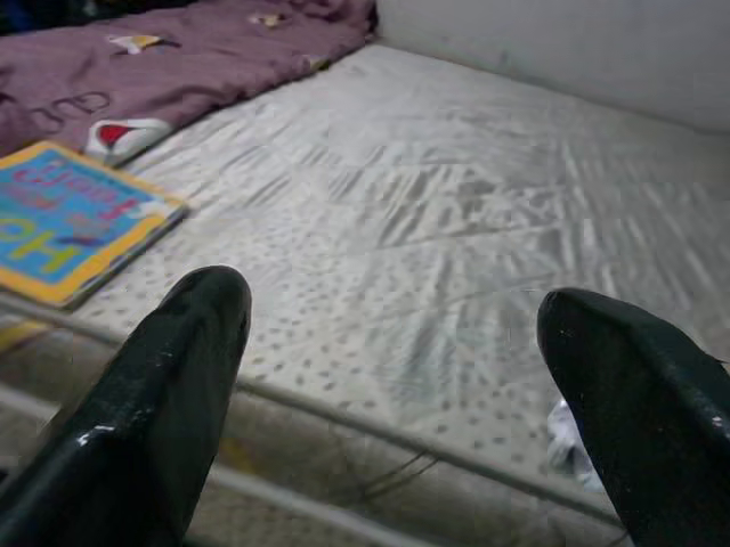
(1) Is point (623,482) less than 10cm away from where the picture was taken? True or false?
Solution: True
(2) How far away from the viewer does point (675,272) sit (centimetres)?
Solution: 57.9cm
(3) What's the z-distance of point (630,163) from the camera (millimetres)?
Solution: 901mm
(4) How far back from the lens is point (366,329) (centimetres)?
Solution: 38.9cm
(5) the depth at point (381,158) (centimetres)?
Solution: 68.0cm
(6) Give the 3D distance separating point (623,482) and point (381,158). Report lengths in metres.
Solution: 0.641m
